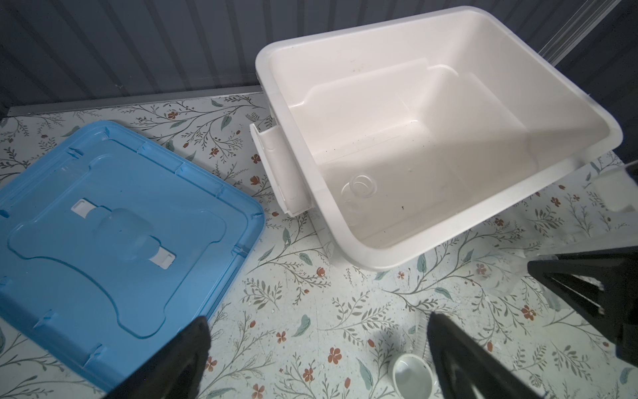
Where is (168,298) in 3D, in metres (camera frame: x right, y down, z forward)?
(-0.186, 0.114, 0.277)

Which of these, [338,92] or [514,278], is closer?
[338,92]

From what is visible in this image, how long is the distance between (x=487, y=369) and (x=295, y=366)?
255mm

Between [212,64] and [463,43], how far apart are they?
42.1cm

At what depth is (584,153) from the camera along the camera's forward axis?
0.209 metres

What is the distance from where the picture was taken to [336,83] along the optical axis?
0.953 ft

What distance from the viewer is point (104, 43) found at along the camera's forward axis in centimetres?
35.7

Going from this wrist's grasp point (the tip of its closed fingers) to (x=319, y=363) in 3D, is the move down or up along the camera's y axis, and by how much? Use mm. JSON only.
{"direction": "down", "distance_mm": 133}

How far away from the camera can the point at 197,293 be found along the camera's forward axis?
0.925 ft

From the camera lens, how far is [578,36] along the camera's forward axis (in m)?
0.532

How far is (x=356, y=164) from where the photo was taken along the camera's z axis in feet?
1.284

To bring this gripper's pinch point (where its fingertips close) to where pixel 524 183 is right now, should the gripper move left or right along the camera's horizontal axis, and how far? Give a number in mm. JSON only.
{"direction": "right", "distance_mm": 172}

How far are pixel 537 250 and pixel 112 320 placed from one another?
59.8 centimetres

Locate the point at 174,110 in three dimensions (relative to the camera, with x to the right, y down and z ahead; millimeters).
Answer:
(-263, -151, 406)

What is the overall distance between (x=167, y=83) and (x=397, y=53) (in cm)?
42.3

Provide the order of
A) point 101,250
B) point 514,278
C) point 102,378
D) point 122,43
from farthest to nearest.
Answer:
point 122,43
point 514,278
point 101,250
point 102,378

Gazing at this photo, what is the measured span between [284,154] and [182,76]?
359mm

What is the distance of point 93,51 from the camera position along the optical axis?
36.3cm

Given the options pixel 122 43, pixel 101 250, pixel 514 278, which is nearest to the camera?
pixel 101 250

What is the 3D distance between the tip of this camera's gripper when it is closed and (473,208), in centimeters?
15.1

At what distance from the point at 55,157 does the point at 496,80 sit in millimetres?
643

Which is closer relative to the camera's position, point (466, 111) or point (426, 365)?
point (426, 365)

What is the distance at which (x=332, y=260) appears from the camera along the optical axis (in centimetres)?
31.3

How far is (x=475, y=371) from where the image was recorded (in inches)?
2.67

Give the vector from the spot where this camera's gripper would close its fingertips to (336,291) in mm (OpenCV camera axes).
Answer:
(24, 66, 210)

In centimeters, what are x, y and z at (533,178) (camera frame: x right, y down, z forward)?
(18.2, -1.7, 19.0)

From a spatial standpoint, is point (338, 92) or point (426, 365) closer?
point (426, 365)
